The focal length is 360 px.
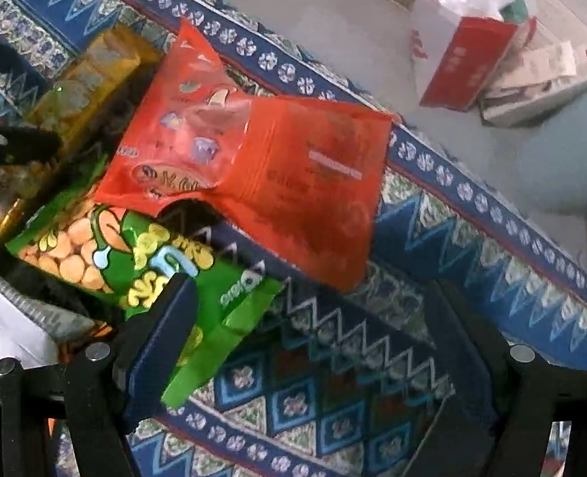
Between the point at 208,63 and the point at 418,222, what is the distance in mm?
143

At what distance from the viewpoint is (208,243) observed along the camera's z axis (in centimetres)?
20.2

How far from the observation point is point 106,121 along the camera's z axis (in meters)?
0.18

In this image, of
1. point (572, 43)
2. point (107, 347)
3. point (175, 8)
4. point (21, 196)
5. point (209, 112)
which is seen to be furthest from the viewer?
point (572, 43)

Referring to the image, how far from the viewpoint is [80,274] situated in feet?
0.50

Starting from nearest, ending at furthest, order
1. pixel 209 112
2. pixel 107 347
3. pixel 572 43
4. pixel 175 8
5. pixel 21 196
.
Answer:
pixel 107 347 → pixel 209 112 → pixel 21 196 → pixel 175 8 → pixel 572 43

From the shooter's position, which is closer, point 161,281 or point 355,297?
point 161,281

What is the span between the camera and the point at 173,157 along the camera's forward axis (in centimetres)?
13.8

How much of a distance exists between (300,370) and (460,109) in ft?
2.06

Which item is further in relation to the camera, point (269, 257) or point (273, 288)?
point (269, 257)

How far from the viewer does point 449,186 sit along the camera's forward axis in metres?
0.20

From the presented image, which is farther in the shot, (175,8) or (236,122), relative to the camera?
(175,8)

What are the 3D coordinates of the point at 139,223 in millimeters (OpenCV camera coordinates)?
(-68, -5, 148)

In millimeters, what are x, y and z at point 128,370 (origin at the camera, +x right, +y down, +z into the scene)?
(-37, 31, 71)

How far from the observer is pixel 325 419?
0.20m

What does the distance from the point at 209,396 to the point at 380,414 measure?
4.14 inches

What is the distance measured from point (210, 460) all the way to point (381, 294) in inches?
5.88

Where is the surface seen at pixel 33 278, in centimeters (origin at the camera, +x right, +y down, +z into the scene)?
(-15.1, 2.9, 16.8)

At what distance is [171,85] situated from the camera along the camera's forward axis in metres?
0.14

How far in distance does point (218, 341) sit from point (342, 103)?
0.13 m

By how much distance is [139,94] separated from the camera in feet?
0.62

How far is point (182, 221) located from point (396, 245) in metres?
0.12

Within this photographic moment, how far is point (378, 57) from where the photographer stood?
636 mm
